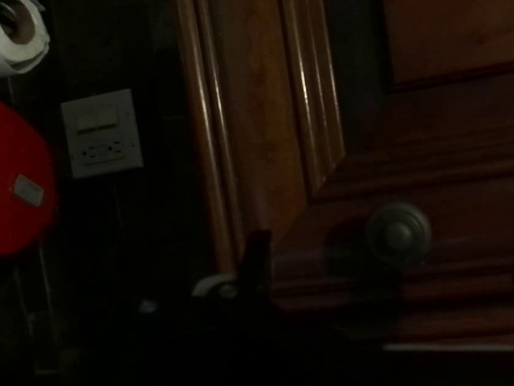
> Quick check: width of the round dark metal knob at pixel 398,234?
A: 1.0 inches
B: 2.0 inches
A
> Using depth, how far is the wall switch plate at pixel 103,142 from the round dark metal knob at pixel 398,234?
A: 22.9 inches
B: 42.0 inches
A
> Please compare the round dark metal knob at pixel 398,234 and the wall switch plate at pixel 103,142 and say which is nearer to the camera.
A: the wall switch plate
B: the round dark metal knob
B
